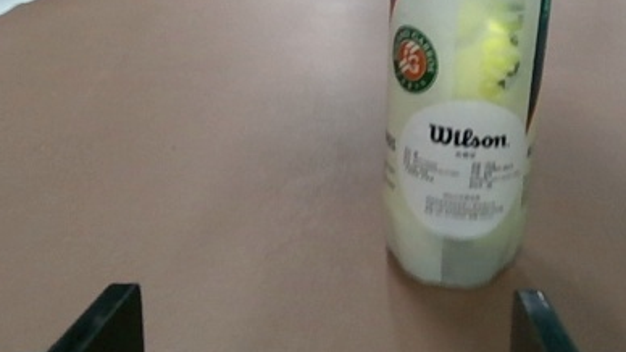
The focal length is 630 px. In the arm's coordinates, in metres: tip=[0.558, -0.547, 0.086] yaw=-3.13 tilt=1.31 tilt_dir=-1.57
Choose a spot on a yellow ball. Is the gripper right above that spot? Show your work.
Yellow ball: at (491, 47)
Spot straight below the gripper: below the image
Gap right in the image: about 0.062 m
Gap up in the image: about 0.122 m
Image right, in the arm's axes = (cos(yaw), sin(yaw)) = (cos(-3.13), sin(-3.13)) = (-1.000, -0.012)
Image up, in the arm's axes = (-sin(yaw), cos(yaw)) = (0.012, -1.000)
Move = gap right * image right + gap up * image up = 0.062 * (-1.000, -0.012) + 0.122 * (0.012, -1.000) = (-0.061, -0.123) m
New position = tip + move = (0.558, -0.547) + (-0.061, -0.123) = (0.497, -0.670) m
Length of the move = sqrt((-0.061)^2 + (-0.123)^2) = 0.137 m
Lined up (within 0.02 m)? 0.137 >= 0.02, so no
